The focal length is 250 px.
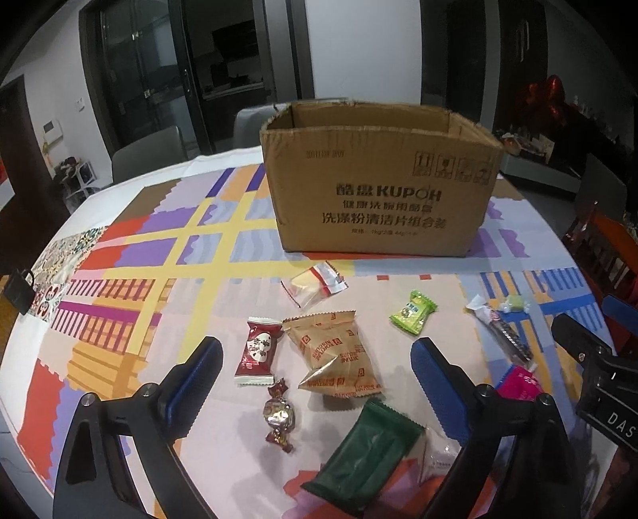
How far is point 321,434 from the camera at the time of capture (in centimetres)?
16.3

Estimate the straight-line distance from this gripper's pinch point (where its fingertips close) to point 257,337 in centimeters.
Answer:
9.5

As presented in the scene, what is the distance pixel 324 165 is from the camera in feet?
0.670

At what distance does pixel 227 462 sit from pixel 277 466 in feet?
0.142

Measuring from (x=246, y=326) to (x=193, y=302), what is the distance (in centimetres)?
8.0

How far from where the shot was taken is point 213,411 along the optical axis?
17.8 cm

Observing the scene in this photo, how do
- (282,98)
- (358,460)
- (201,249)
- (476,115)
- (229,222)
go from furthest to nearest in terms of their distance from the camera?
(476,115), (282,98), (229,222), (201,249), (358,460)

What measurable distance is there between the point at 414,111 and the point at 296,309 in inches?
11.74

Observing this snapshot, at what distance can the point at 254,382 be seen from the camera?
0.634 ft

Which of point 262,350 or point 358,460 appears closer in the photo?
point 358,460

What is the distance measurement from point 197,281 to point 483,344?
333mm

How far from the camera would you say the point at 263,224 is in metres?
0.347

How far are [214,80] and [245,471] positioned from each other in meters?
4.088

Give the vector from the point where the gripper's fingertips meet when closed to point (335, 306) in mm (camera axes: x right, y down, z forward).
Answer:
(20, 0, 114)

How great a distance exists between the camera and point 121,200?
1.747 feet

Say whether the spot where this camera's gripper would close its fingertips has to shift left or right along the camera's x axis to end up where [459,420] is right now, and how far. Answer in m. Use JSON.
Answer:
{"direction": "right", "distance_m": 0.047}

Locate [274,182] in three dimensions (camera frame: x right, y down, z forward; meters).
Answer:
(-0.040, -0.086, 0.225)

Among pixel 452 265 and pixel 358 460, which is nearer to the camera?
pixel 358 460

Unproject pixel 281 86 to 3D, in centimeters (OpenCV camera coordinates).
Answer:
(-21.1, -112.3, 117.1)

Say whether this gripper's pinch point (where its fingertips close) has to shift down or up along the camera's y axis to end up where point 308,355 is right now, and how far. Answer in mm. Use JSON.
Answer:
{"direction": "down", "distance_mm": 31}

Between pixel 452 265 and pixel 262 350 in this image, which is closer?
pixel 262 350

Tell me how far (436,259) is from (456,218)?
0.063m

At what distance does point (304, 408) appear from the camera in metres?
0.179

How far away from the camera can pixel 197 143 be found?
134.9cm

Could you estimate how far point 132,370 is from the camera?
0.663 ft

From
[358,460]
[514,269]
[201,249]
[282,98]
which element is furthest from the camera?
[282,98]

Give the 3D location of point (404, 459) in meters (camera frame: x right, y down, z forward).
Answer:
(0.069, 0.146, 0.140)
